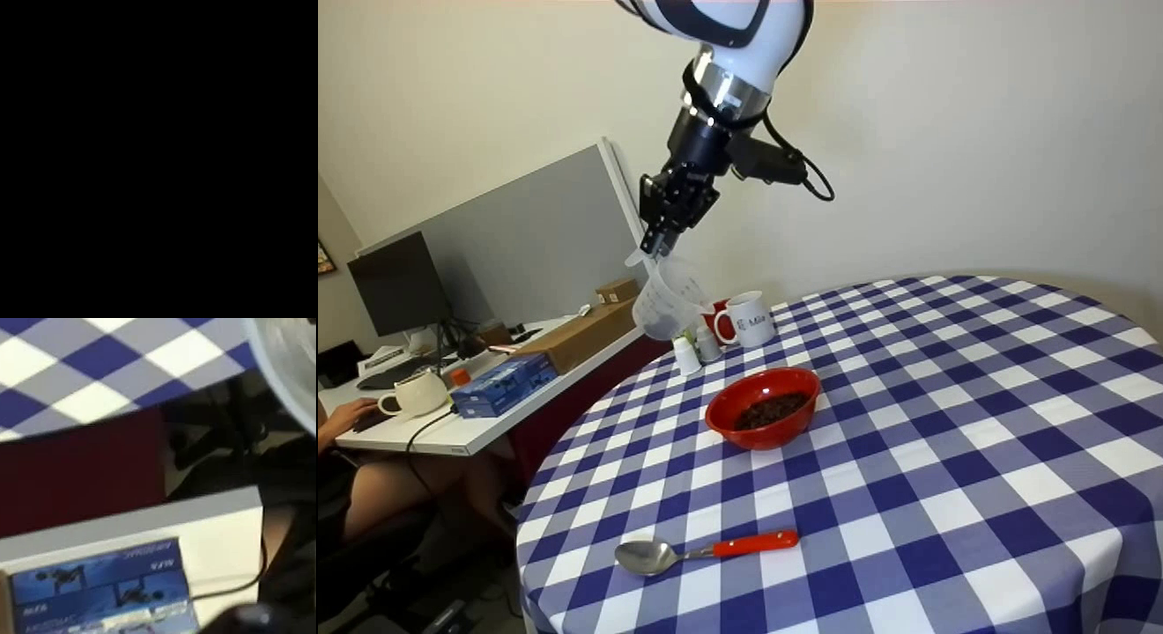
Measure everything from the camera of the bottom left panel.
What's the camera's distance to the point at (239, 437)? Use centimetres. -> The depth is 175.9 centimetres.
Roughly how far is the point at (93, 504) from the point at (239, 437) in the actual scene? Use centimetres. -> Just about 83.9 centimetres.
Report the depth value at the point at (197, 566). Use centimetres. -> The point at (197, 566) sits about 104.2 centimetres away.
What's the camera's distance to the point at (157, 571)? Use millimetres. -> 955 millimetres.
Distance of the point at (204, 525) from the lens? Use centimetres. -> Roughly 93.8 centimetres from the viewpoint.
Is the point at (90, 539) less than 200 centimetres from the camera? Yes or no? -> yes
